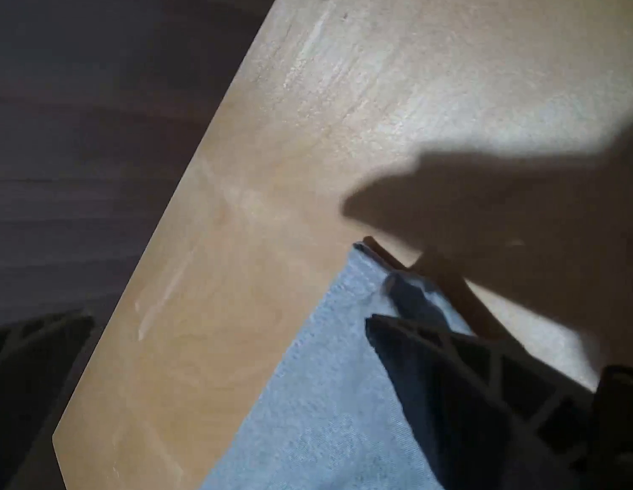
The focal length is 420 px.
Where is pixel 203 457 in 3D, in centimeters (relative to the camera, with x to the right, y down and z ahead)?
(-8.0, 16.1, 30.0)

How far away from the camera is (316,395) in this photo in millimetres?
212

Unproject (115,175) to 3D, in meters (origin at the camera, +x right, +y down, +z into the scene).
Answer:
(-0.487, -0.167, 0.935)

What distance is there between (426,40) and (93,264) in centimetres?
126.6

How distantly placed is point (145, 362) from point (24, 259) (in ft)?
2.971

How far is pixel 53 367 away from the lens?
8.0 cm

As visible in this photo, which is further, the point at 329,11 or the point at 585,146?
the point at 329,11

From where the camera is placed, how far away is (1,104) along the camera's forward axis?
61.5cm

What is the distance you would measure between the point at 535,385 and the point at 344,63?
0.152m

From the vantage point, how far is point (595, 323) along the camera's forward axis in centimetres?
13.5

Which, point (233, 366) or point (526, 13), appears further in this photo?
point (233, 366)

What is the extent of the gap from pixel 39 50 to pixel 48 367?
74.6 cm

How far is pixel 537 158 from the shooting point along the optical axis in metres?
0.140

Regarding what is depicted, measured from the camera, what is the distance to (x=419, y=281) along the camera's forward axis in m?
0.154

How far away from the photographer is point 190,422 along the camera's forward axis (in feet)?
1.000

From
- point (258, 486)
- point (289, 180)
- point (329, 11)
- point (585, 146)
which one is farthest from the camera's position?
point (258, 486)

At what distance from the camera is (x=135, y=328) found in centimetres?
35.5

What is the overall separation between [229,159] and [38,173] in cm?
78.8

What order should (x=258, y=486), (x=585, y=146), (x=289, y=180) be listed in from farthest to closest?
(x=258, y=486), (x=289, y=180), (x=585, y=146)

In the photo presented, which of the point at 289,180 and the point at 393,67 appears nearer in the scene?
the point at 393,67

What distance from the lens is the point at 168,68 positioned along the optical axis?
2.561ft

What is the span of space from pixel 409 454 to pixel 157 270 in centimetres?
22.2

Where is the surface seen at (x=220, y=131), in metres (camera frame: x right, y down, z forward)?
(-0.057, -0.070, 0.244)
